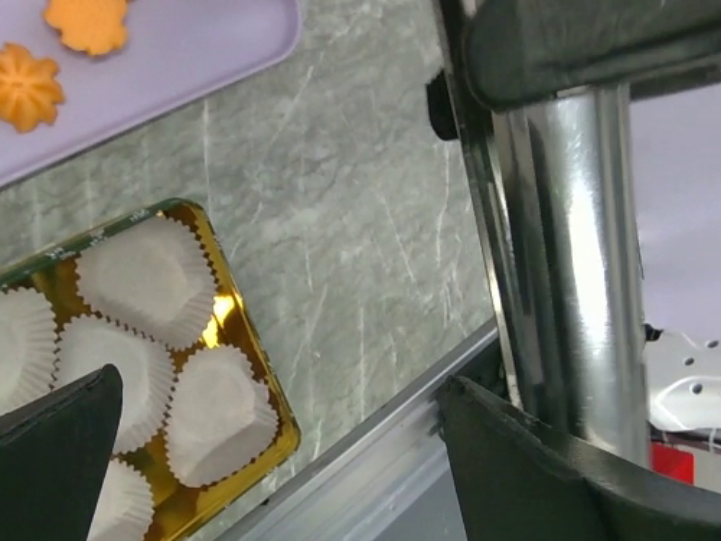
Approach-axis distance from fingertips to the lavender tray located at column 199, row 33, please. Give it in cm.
27.0 cm

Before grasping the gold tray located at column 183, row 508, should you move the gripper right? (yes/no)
no

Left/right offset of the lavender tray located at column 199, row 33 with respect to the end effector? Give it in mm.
left by 60 mm

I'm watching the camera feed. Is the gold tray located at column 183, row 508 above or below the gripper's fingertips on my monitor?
below

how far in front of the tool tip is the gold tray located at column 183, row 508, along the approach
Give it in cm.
4.5 cm

